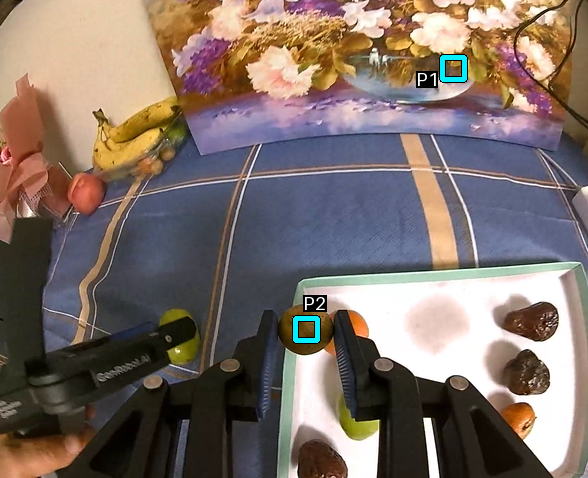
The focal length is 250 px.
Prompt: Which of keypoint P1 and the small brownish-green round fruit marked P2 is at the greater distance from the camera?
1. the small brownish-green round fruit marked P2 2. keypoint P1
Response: 2.

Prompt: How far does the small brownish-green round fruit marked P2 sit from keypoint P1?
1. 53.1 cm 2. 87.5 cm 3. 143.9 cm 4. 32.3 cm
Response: 4.

